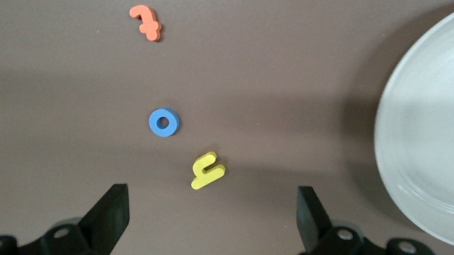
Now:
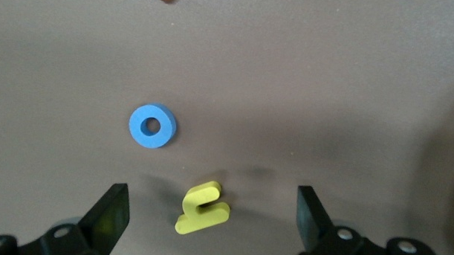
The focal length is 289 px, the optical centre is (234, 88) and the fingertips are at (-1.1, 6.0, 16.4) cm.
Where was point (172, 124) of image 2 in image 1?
[176, 119]
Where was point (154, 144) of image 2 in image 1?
[167, 134]
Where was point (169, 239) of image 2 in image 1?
[188, 194]
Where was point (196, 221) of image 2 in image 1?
[204, 179]
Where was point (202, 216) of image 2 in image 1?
[207, 175]
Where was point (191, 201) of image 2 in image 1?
[198, 166]
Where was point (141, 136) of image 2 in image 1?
[158, 130]
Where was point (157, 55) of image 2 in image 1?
[158, 76]
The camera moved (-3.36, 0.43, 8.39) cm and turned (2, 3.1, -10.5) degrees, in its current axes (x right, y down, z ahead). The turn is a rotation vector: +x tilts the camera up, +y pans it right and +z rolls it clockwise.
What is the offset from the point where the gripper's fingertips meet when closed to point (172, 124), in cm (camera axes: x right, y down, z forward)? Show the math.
Match in image 1: (176, 119)
Lens distortion: small
With the camera's turn undone = (176, 119) rotated by (-2, -3.1, 10.5) degrees = (154, 117)
Shift in x = 154 - 172 = -18 px
Pixels from centre = 154 - 234 = -80 px
Depth = (focal length * move right - pixels from centre * move ahead) / shift = (289 * (-3.36) - (-80) * 8.39) / (-18) = (-971.04 - (-671.2)) / (-18) = -299.84 / (-18) = 16.7 cm
Right of the camera = (x - centre x) * depth / focal length = (172 - 234) * 16.7 / 289 = -3.6 cm
Down from the camera = (y - centre y) * depth / focal length = (124 - 88) * 16.7 / 289 = 2.1 cm
Offset = (right, down, depth) - fingertips = (-3.6, 2.1, 16.7) - (-1.1, 6.0, 16.4) = (-2.5, -3.9, 0.3) cm
Between the fingers? no
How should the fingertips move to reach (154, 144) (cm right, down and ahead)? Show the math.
Match in image 1: (167, 134)
Lens distortion: small, but there's too little parallax to triangulate reliably
Estimated depth ≈ 16.2 cm
Right of the camera = (x - centre x) * depth / focal length = (154 - 234) * 16.2 / 289 = -4.5 cm
Down from the camera = (y - centre y) * depth / focal length = (144 - 88) * 16.2 / 289 = 3.1 cm
Offset = (right, down, depth) - fingertips = (-4.5, 3.1, 16.2) - (-1.1, 6.0, 16.4) = (-3.4, -2.9, -0.2) cm
Between the fingers? no
